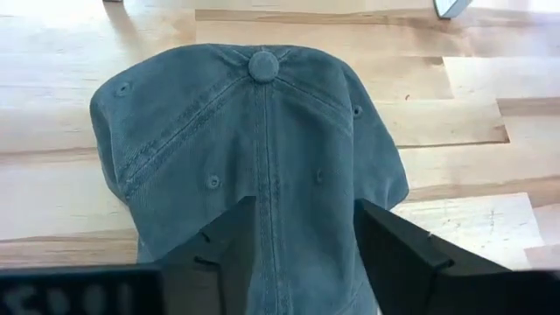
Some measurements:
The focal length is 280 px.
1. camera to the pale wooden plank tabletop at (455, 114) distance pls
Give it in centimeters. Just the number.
28.8
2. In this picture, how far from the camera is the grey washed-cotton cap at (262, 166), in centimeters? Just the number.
16.2
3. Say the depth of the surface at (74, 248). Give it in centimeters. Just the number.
19.2
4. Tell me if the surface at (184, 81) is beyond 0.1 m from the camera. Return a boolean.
True
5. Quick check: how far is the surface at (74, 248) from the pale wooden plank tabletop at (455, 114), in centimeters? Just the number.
35.0
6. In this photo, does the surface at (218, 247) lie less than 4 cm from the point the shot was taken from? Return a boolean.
False
